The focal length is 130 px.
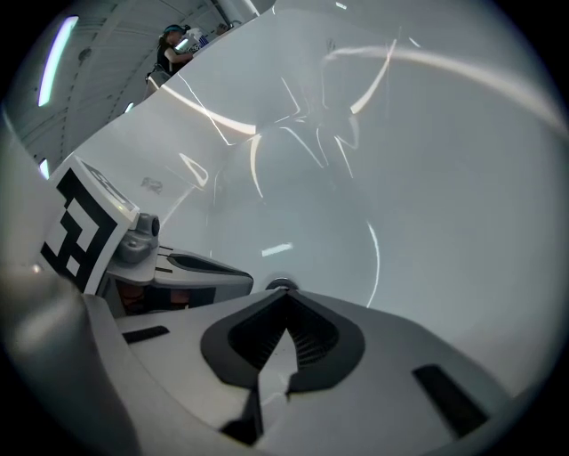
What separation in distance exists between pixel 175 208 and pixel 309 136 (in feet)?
1.38

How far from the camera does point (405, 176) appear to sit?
0.565ft

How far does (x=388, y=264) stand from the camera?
0.14 meters

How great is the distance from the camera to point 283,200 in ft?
0.91

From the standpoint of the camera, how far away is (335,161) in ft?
0.84

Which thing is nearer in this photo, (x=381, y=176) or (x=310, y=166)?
(x=381, y=176)

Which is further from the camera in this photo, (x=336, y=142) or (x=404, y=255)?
(x=336, y=142)

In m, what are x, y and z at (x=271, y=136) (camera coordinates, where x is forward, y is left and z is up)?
(0.453, 0.054, 0.339)

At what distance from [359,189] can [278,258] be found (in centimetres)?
18.1

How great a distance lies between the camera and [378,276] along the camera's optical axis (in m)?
0.15

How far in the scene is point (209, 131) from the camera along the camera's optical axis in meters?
0.49

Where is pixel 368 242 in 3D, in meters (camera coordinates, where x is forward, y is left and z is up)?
(0.169, -0.115, -0.023)

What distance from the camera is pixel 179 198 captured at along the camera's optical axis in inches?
12.54

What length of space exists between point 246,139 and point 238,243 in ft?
1.70

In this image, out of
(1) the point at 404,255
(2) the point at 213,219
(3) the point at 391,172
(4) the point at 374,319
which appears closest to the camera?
(4) the point at 374,319

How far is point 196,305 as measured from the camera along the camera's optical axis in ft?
0.28

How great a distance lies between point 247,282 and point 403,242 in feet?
0.65
